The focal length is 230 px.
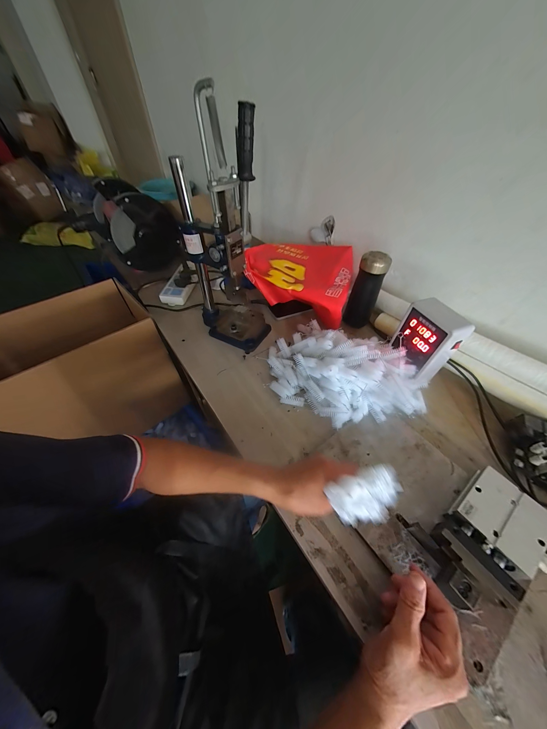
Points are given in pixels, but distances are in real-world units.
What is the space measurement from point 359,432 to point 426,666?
0.286m

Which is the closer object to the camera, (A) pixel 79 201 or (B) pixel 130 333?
(B) pixel 130 333

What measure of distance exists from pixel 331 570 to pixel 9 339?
106.9cm

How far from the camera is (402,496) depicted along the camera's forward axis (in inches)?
15.63

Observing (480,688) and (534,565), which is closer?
(480,688)

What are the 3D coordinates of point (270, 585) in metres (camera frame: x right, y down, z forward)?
(-0.009, 0.755, 0.795)

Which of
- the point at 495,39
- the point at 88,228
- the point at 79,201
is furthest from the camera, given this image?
the point at 79,201

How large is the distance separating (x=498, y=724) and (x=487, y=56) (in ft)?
3.148

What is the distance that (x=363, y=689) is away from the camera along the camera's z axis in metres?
0.244

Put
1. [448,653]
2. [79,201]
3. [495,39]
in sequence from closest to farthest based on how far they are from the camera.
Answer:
[448,653], [495,39], [79,201]

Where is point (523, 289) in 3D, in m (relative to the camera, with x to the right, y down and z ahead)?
(0.514, -0.154, 0.479)

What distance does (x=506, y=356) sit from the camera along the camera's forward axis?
485 millimetres

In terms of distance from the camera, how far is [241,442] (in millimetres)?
467

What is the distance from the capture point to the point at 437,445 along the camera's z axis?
469 millimetres

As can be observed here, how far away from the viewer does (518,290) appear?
0.487 metres

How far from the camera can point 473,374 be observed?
0.524 m

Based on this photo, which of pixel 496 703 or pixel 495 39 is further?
pixel 495 39

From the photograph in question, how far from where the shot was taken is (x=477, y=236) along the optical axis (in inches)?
20.12

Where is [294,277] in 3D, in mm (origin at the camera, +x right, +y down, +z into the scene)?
(60, -255, 679)

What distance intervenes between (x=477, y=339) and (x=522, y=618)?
0.461 metres

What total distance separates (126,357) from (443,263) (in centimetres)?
87.2

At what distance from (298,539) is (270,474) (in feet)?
0.397

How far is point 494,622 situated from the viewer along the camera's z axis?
0.301 metres
